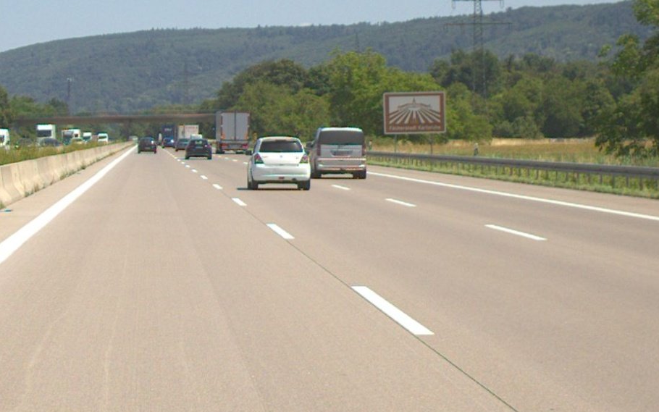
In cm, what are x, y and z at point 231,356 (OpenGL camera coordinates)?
(-67, -102, -1697)

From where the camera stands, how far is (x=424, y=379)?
610 inches

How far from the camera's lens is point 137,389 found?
14734mm

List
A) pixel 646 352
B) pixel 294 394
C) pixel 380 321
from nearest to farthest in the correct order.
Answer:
pixel 294 394 < pixel 646 352 < pixel 380 321

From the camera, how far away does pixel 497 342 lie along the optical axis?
722 inches

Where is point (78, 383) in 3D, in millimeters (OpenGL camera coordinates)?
(-1518, -1069, -14986)

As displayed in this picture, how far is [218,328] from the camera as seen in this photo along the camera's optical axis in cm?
1932

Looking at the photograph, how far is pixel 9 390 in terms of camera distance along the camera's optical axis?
14524 mm

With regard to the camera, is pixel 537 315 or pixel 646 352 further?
pixel 537 315

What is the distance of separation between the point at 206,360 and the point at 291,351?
3.29 ft

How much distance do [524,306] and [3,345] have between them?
5.93 meters

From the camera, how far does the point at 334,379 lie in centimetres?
1546

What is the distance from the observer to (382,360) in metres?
16.8

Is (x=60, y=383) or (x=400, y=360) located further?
(x=400, y=360)

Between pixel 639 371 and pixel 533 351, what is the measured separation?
5.32 feet

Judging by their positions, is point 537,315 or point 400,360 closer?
point 400,360

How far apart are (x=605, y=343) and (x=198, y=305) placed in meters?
4.64

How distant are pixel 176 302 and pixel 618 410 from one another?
29.0ft

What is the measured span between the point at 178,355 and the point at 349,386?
222cm

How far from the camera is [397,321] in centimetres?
2017

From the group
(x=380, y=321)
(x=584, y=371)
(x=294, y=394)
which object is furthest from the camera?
(x=380, y=321)

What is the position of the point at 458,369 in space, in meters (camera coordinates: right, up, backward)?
(0.83, -1.05, -16.14)

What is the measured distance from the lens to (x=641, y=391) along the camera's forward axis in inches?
589
